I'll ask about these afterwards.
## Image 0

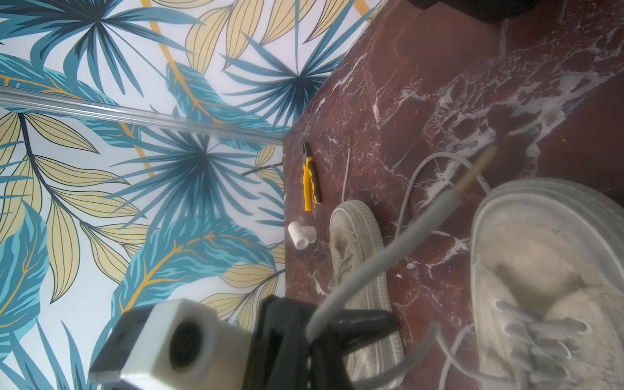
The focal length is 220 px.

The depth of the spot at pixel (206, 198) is 72 centimetres.
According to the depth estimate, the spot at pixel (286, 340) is 7 centimetres from the camera.
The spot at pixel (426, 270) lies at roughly 29 centimetres from the camera.
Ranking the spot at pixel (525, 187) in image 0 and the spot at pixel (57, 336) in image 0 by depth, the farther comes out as the spot at pixel (57, 336) in image 0.
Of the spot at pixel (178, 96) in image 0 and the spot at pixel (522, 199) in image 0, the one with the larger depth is the spot at pixel (178, 96) in image 0.
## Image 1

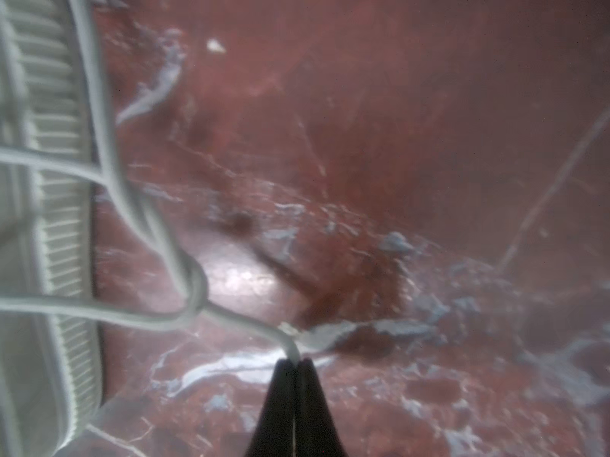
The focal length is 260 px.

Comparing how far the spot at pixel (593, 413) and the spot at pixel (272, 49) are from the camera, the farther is the spot at pixel (593, 413).
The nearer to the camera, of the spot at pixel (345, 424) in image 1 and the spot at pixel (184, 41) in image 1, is the spot at pixel (184, 41) in image 1.
